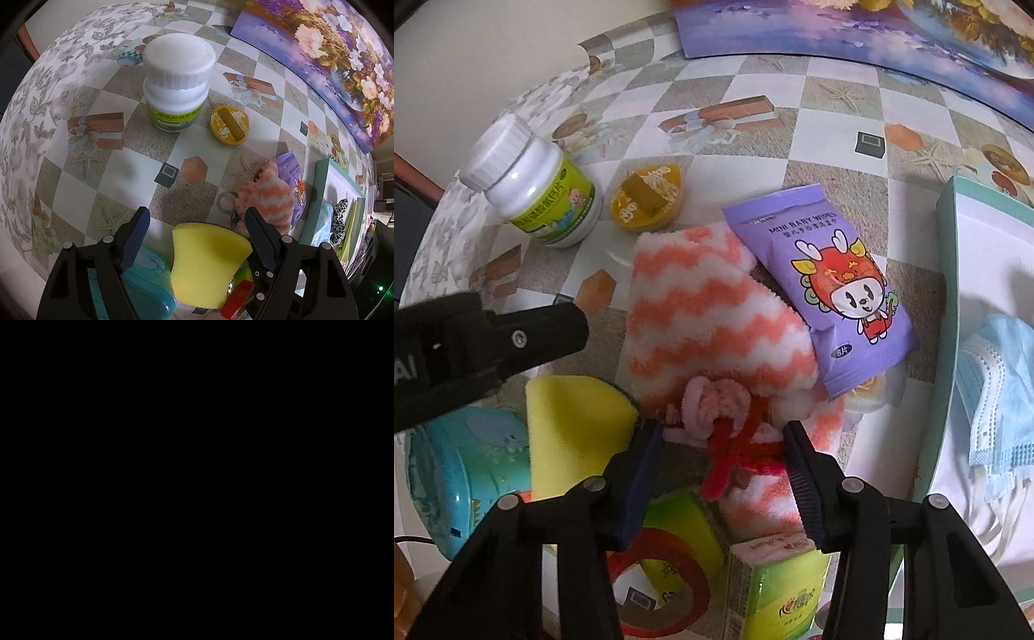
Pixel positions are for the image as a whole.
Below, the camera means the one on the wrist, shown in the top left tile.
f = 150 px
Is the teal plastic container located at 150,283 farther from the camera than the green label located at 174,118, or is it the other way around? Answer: the green label
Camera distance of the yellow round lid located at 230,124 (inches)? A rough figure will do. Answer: It's about 7 in away.
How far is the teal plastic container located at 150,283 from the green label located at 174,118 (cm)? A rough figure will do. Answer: About 13 cm, straight-line.
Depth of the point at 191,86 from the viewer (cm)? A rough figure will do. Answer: 9 cm or so.
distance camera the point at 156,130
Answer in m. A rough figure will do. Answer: It's 0.17 m away.
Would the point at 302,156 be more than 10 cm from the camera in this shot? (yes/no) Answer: Yes.
